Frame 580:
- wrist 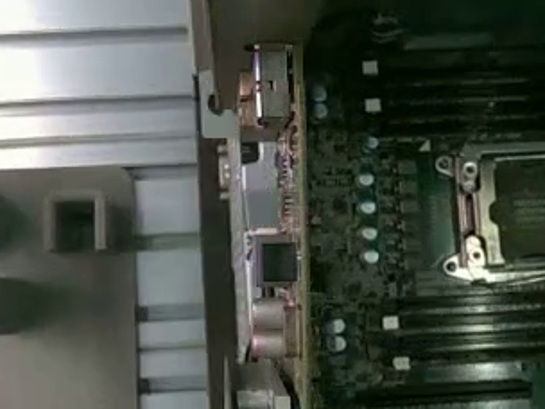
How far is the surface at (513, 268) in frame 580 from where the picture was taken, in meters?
0.388

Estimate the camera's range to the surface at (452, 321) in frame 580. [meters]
0.382

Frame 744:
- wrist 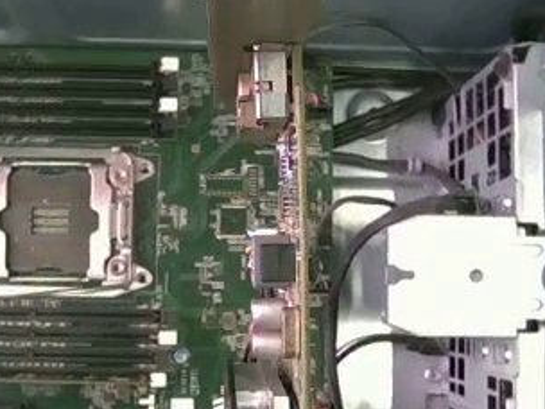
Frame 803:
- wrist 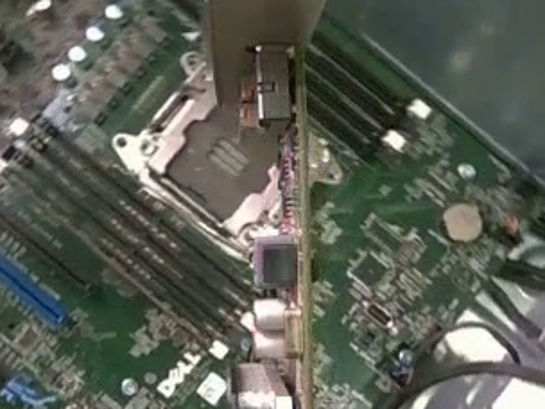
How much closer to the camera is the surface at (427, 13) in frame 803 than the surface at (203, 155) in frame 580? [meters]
0.070

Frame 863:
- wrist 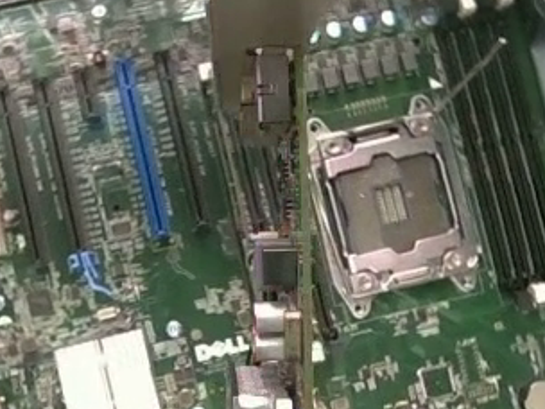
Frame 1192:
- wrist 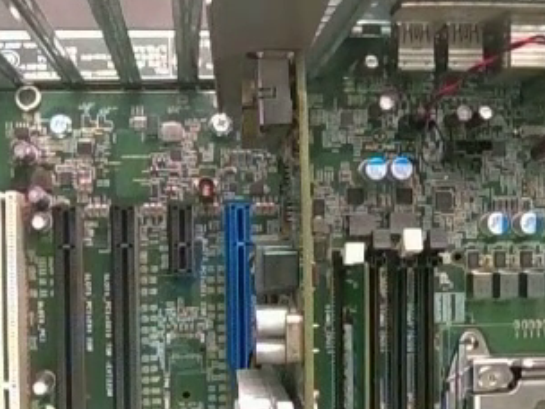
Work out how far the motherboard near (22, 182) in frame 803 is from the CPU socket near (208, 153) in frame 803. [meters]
0.096

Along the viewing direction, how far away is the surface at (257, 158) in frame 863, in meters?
0.358

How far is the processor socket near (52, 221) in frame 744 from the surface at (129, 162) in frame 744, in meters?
0.049

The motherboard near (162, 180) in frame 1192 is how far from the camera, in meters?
0.258

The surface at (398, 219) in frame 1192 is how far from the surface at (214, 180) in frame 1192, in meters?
0.069

